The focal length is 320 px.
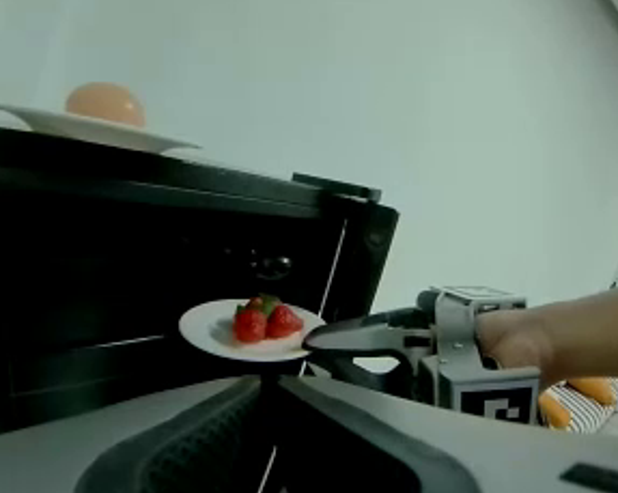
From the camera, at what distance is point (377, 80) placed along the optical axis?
99.6cm

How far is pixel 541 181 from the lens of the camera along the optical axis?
1529 millimetres

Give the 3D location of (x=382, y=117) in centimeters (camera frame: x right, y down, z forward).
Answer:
(25.3, -43.1, 104.0)

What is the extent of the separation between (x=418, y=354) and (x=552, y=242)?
200.2cm

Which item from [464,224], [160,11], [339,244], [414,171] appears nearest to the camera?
[339,244]

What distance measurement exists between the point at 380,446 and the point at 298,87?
0.98 metres

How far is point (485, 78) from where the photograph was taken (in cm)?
118.8

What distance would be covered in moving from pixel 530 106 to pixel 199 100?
151.0 centimetres

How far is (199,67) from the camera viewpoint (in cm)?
77.0

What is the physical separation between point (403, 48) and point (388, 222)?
0.95 meters

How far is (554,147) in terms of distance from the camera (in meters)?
1.51

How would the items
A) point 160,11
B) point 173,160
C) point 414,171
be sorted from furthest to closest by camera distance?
point 414,171, point 160,11, point 173,160

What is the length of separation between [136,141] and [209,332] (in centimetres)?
19.0

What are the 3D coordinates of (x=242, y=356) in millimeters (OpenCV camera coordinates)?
(-56, 95, 270)

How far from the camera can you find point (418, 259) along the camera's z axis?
1295 mm

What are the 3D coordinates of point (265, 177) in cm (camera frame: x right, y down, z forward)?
(-3.7, -6.0, 27.5)

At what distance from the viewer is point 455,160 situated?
122.8cm

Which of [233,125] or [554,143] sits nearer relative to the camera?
[233,125]

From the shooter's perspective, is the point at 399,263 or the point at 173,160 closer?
the point at 173,160

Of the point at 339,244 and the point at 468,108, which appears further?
the point at 468,108

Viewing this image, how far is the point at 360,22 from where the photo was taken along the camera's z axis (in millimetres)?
913

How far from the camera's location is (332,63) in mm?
919

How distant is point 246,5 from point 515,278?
1.79 m
